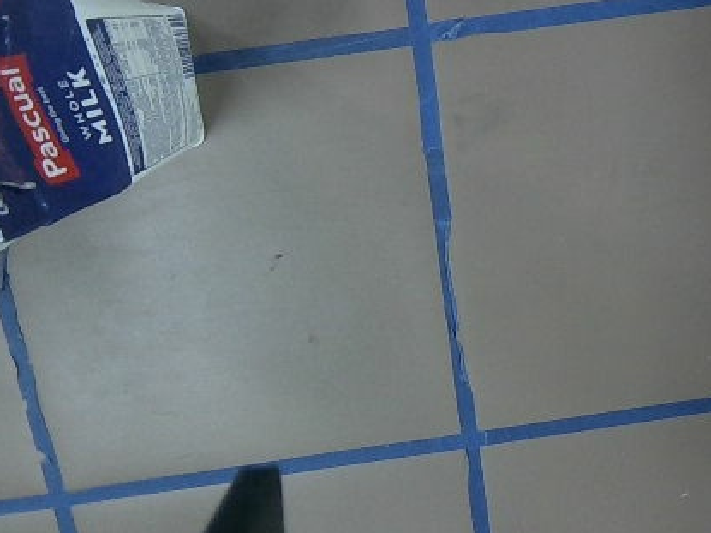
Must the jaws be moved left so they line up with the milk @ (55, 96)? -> Yes.
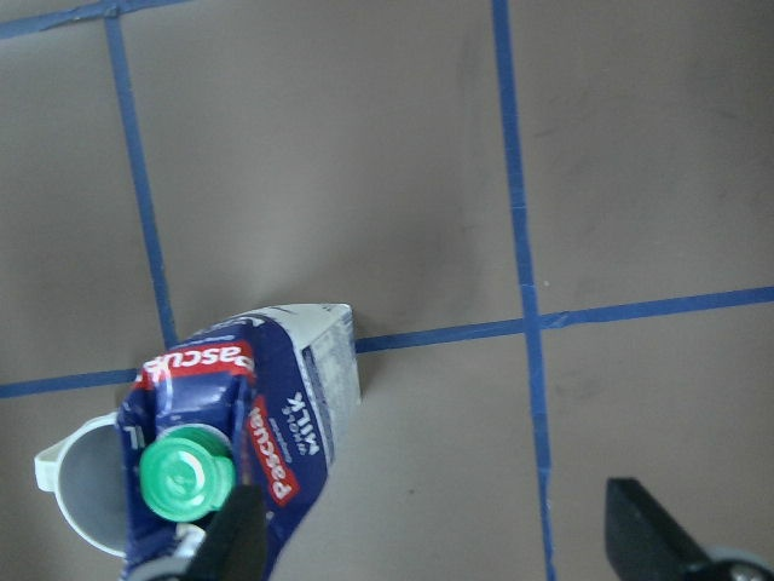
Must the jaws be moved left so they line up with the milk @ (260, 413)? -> Yes.
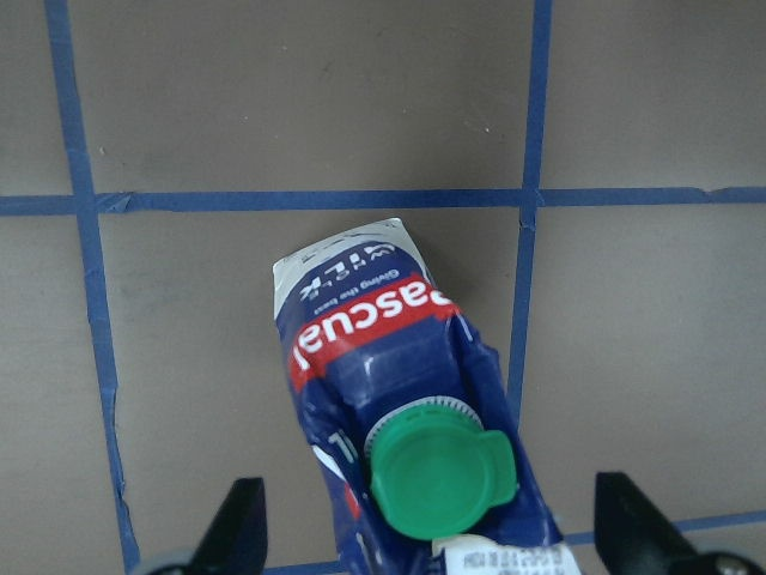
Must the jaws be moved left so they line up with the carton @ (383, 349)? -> Yes.
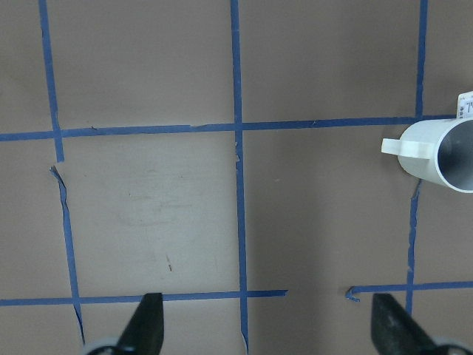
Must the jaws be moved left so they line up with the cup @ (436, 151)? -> No.
